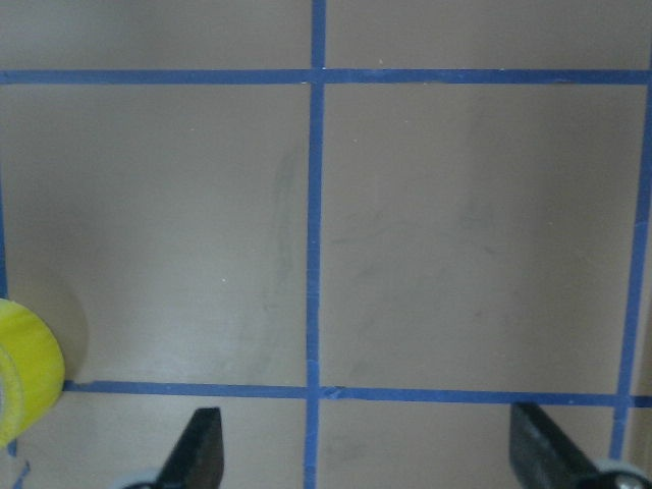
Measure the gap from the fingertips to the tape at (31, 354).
Estimated at 293 mm.

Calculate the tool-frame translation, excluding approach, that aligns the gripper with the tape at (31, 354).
Go 229 mm to the left and 42 mm down.

